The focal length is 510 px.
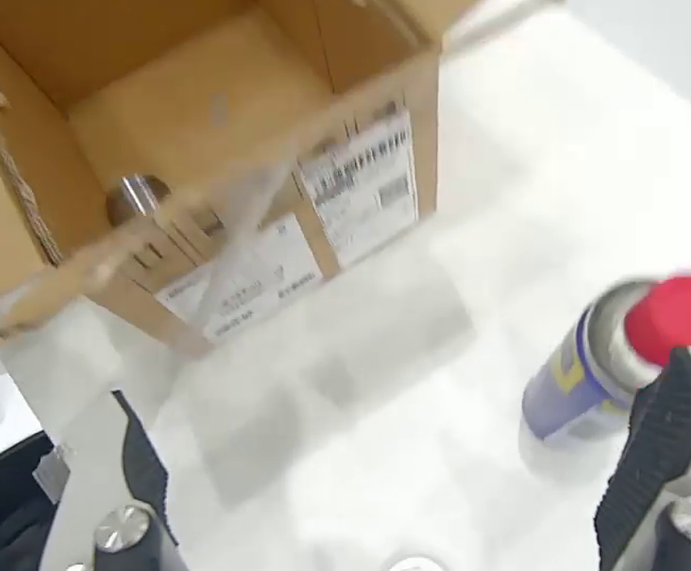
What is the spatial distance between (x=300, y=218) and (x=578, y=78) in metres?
0.314

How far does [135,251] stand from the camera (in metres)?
0.279

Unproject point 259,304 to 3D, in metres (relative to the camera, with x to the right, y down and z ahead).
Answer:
(-0.066, 0.017, 0.397)

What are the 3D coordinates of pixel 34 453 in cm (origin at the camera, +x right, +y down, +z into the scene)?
(-41.6, 22.4, 69.3)

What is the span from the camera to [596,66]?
47.3 centimetres

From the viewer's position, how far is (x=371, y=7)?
0.319m

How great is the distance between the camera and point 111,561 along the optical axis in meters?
0.077

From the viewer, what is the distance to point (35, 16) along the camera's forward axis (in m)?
0.465

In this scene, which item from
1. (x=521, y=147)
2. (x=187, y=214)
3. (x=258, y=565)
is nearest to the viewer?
(x=187, y=214)

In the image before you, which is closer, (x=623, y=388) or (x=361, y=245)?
(x=623, y=388)

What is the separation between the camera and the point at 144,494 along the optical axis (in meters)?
0.094

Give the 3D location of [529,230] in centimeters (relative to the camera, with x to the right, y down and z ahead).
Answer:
(14.8, -4.5, 41.3)

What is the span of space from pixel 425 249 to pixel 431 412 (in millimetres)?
135

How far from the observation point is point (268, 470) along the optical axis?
371 millimetres

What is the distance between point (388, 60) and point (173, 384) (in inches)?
11.15

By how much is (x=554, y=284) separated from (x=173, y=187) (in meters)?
0.335

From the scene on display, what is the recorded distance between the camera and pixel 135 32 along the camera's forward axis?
1.698 ft

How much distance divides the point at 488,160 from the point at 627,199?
123 millimetres

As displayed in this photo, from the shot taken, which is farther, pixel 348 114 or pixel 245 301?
pixel 245 301

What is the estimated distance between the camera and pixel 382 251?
428mm

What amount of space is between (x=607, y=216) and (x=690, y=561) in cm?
39.7

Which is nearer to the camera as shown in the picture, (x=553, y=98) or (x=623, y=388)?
(x=623, y=388)

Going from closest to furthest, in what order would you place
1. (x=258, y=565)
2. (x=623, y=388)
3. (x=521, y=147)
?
(x=623, y=388) < (x=258, y=565) < (x=521, y=147)
